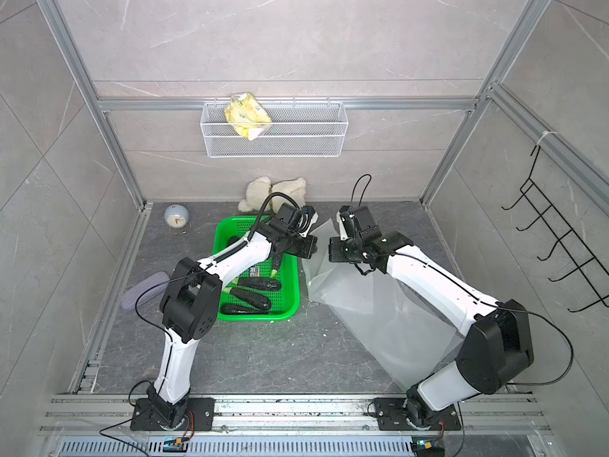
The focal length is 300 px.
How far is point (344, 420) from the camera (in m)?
0.74
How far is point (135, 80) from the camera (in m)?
0.89
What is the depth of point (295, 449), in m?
0.71
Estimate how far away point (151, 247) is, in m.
1.09
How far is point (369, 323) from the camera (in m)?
0.90
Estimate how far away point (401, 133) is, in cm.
103.4
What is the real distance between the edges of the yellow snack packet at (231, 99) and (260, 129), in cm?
12.2
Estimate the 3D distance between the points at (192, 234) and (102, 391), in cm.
55.0
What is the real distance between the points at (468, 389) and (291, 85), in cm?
85.1
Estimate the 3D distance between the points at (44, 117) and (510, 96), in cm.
123.8
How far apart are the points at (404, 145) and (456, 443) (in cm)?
88.4
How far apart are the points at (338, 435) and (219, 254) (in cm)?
54.3
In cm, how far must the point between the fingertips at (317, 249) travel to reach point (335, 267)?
9.8
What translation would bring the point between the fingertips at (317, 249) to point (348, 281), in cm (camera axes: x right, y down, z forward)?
11.0, 10.6, 5.5
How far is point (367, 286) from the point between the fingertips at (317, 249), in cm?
21.6
